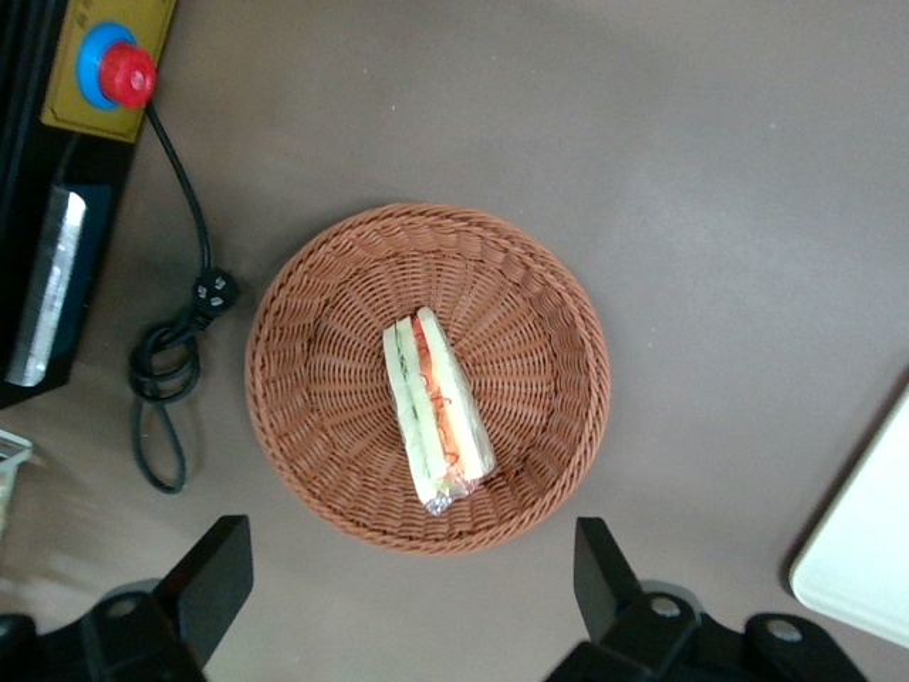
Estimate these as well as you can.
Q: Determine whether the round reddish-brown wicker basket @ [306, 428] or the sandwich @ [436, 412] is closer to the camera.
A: Of the round reddish-brown wicker basket @ [306, 428] and the sandwich @ [436, 412], the lower depth value goes to the sandwich.
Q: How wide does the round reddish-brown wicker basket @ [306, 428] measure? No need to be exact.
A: The breadth of the round reddish-brown wicker basket @ [306, 428] is about 11 inches.
